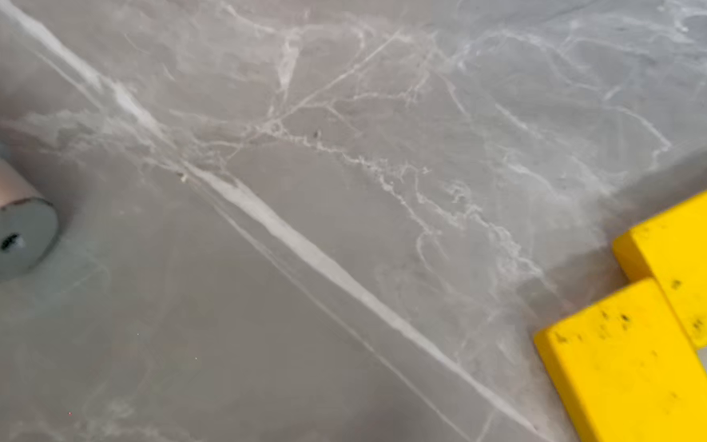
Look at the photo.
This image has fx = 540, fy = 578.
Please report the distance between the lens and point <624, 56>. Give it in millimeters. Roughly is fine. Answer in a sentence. Looking through the camera, point <624, 56> is about 153 mm away.
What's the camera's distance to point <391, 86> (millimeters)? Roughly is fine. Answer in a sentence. The estimated depth of point <391, 86> from the camera is 158 mm.
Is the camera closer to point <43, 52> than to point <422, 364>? no
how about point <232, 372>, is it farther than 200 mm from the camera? no
